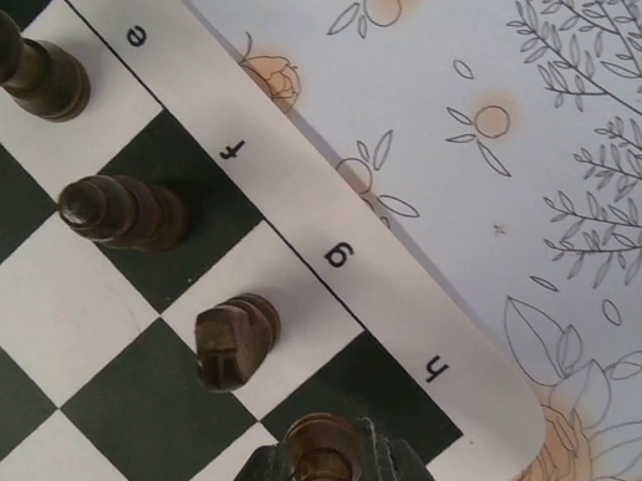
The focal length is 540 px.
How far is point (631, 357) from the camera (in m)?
0.136
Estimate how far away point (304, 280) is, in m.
0.135
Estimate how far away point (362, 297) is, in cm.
13.5
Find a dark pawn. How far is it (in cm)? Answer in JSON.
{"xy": [121, 211], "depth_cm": 10.1}
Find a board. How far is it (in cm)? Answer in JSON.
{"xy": [19, 444], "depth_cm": 14.1}
